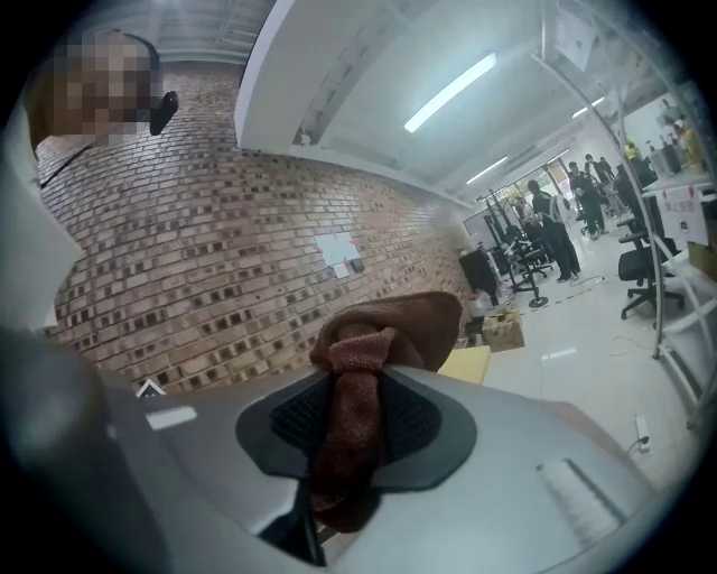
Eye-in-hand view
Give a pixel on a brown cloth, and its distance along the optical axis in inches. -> (364, 369), 3.5in
